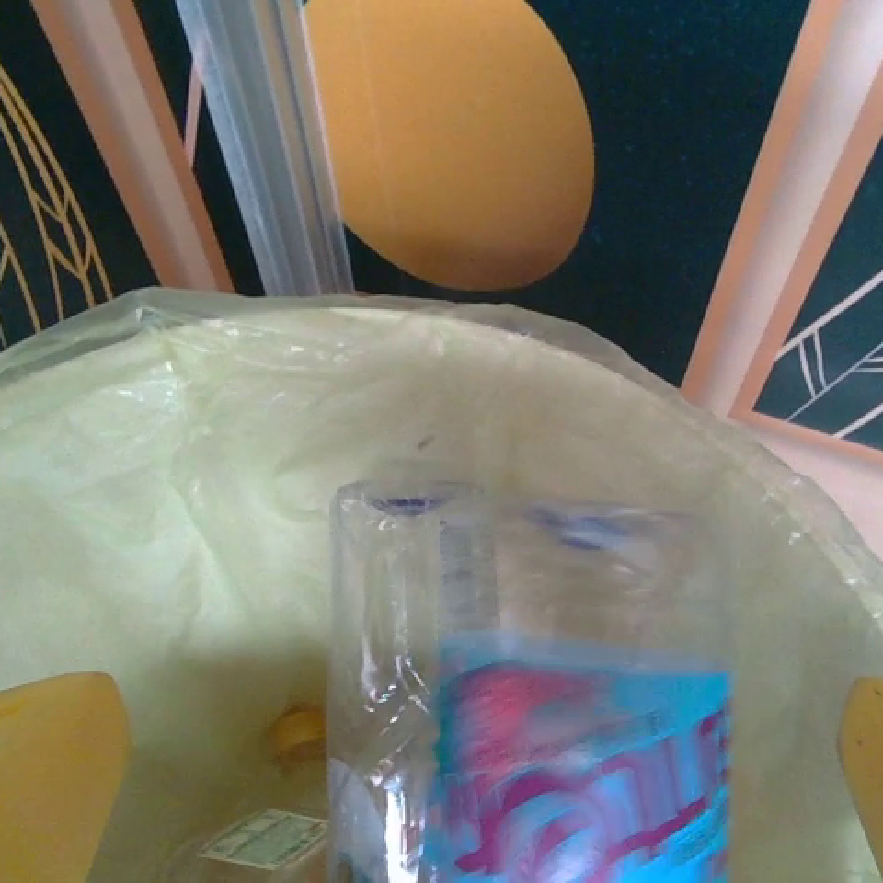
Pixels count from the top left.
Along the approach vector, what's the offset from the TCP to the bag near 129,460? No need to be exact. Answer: 0.11 m
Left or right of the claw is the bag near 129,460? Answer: left
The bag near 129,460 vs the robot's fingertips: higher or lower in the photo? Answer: higher
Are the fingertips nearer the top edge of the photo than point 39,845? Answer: yes
